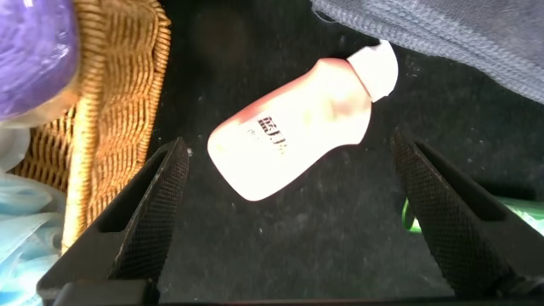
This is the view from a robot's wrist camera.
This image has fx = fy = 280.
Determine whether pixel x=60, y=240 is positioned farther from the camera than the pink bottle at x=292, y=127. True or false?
True

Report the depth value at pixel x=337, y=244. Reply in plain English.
About 20.1 centimetres from the camera.

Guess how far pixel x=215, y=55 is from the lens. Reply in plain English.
It's 16.9 centimetres away.

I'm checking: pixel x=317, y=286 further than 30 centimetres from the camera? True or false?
False

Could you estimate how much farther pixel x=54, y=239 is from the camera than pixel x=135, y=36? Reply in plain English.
It's 2.6 centimetres deeper.

